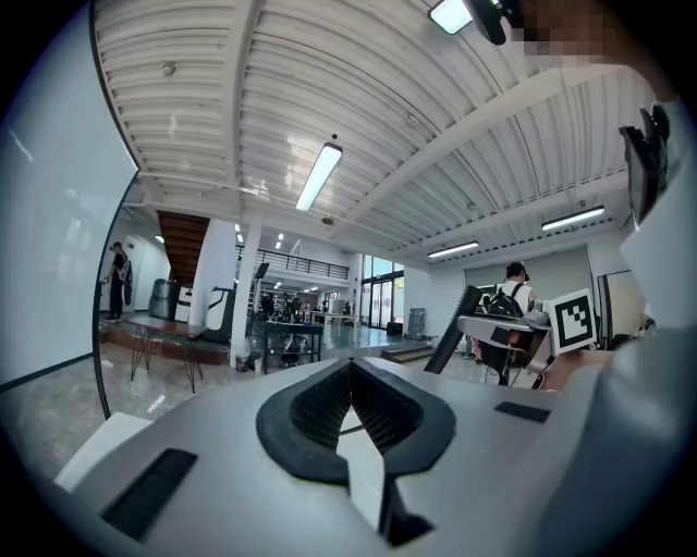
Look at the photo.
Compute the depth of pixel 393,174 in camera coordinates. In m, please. 1.818
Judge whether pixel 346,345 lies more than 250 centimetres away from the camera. Yep
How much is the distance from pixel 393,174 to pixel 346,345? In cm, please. 367.6
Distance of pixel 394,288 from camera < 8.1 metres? Yep
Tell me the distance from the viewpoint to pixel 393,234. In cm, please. 357.6
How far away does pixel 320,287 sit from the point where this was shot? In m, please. 6.102
